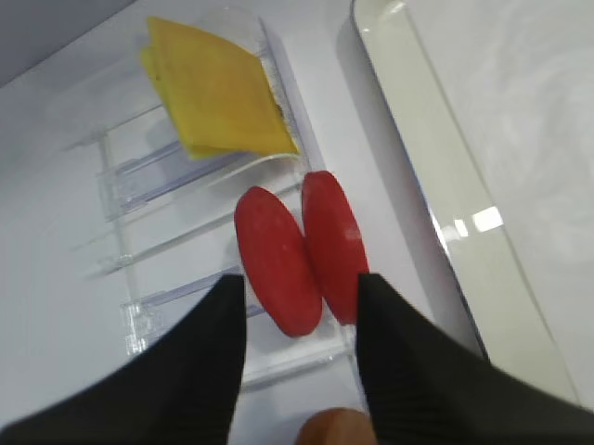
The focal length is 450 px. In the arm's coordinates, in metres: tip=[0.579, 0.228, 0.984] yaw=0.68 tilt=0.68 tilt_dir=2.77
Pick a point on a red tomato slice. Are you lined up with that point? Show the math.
Red tomato slice: at (271, 241)
Going straight down, the gripper lands at: (398, 298)
Offset right in the picture ≈ -0.057 m
Offset up in the picture ≈ 0.031 m
Picture right, in the arm's axes = (cos(yaw), sin(yaw)) = (cos(0.68), sin(0.68)) = (0.778, 0.629)
Picture up, in the arm's axes = (-sin(yaw), cos(yaw)) = (-0.629, 0.778)
Move = offset right × picture right + offset up × picture up = -0.057 × (0.778, 0.629) + 0.031 × (-0.629, 0.778) = (-0.064, -0.012) m
Goal = tip + move = (0.579, 0.228) + (-0.064, -0.012) = (0.515, 0.216) m
Distance to move = √((-0.064)² + (-0.012)²) = 0.065 m
Lined up (within 0.02 m)? 0.065 ≥ 0.02, so no
